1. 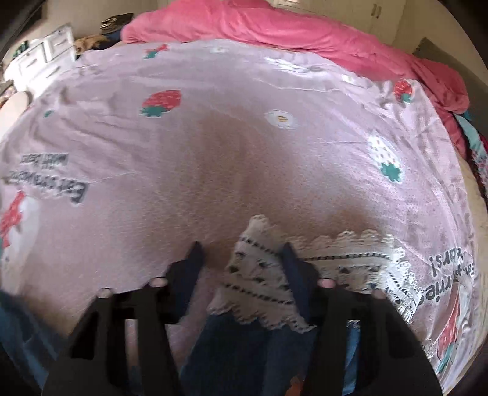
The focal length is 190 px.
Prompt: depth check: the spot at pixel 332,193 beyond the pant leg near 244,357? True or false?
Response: True.

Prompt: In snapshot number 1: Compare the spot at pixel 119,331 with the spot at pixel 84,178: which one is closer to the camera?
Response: spot at pixel 119,331

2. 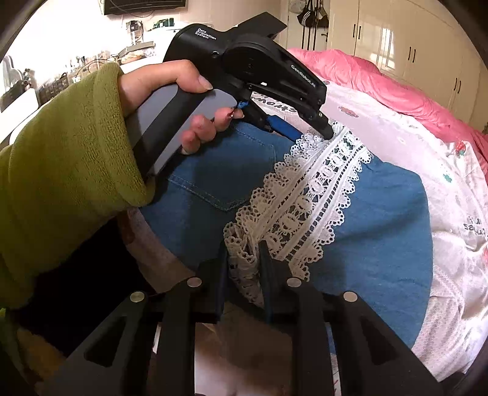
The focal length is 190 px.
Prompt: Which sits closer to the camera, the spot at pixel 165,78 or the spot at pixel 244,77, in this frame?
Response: spot at pixel 165,78

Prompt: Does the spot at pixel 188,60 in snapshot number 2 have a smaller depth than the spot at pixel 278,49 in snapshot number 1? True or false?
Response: True.

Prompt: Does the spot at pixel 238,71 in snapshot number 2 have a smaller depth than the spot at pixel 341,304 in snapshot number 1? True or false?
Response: False.

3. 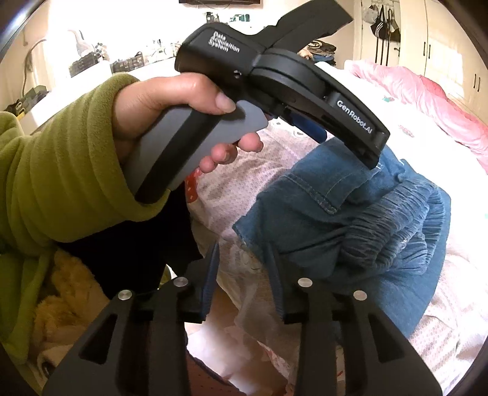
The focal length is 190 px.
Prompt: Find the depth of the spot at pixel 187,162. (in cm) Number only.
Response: 12.5

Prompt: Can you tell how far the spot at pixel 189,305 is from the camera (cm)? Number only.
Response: 6.7

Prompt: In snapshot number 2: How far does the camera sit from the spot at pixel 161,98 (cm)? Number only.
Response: 10.9

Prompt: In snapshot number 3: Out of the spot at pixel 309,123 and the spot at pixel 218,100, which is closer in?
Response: spot at pixel 218,100

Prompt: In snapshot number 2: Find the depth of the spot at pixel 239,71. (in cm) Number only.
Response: 11.2

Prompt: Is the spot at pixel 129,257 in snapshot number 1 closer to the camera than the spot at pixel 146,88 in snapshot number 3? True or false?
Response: False.

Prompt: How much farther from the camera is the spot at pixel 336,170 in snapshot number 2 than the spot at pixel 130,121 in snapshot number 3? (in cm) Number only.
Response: 6.9

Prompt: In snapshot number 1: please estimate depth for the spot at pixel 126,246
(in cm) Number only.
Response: 11.3

